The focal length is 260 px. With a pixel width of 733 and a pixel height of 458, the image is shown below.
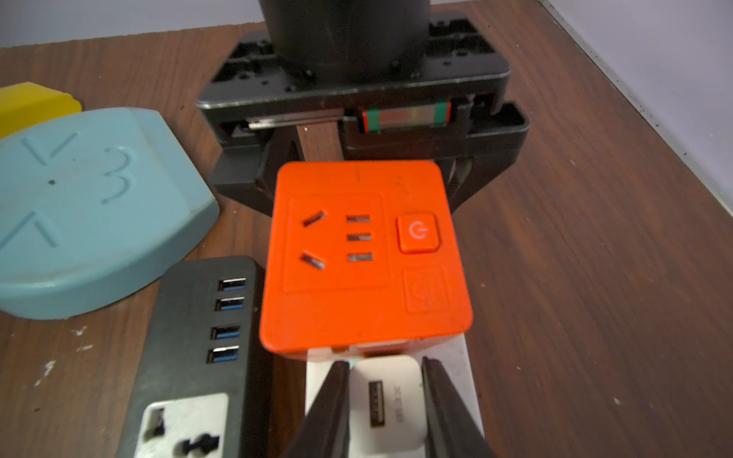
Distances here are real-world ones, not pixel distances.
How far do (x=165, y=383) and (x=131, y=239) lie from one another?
86 millimetres

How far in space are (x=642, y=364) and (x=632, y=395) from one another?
0.069 ft

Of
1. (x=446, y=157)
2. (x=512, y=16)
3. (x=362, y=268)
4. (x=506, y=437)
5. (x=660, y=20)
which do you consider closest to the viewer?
(x=362, y=268)

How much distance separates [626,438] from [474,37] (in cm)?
20.5

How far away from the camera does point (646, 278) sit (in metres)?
0.183

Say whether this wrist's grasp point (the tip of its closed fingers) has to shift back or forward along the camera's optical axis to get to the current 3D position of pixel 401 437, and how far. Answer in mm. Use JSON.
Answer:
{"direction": "back", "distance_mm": 32}

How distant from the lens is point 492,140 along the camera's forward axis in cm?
9.4

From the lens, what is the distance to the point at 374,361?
2.79 inches

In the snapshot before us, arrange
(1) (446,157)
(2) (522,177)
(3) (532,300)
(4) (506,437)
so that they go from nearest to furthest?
(1) (446,157)
(4) (506,437)
(3) (532,300)
(2) (522,177)

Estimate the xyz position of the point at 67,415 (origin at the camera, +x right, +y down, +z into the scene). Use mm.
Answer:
(-156, 88, 131)

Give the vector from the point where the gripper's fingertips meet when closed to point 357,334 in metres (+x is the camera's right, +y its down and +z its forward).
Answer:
(-0.004, -0.027, -0.032)

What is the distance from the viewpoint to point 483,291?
173 mm

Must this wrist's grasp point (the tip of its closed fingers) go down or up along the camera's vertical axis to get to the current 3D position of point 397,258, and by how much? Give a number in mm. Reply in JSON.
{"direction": "up", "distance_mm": 43}

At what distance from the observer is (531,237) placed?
0.194 metres

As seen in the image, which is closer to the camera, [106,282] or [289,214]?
[289,214]

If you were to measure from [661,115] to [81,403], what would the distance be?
0.494 m

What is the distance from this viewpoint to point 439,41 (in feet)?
0.321

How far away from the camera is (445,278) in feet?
0.235

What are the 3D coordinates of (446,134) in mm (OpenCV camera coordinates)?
(26, -32, 91)

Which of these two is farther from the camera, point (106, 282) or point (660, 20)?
point (660, 20)

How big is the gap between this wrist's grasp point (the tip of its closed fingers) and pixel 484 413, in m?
0.088

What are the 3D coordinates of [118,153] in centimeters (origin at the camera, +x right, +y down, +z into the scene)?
(-17.6, -4.9, 17.7)

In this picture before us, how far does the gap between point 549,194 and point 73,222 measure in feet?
1.074

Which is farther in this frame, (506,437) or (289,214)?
(506,437)

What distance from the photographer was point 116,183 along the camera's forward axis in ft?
0.541

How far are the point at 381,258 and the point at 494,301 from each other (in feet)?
0.427

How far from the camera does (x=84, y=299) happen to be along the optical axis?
0.144 meters
